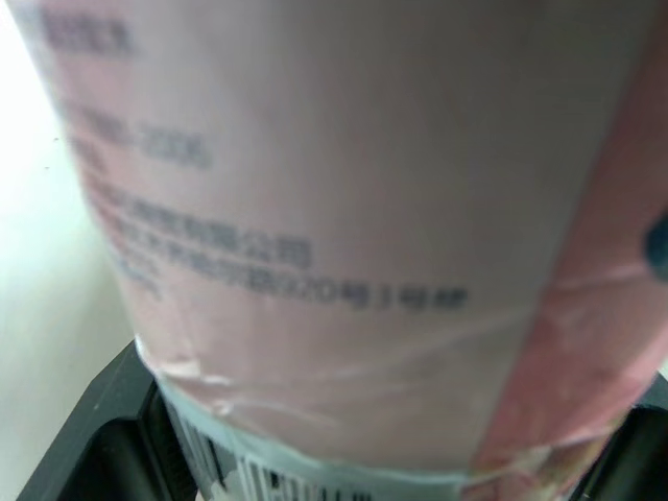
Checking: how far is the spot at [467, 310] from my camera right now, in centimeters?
5.0

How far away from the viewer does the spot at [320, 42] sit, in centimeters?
4.1

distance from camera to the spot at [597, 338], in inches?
2.1

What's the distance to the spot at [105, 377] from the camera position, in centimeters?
6.8

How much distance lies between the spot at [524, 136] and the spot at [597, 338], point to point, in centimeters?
3.1

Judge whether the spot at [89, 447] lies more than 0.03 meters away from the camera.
yes

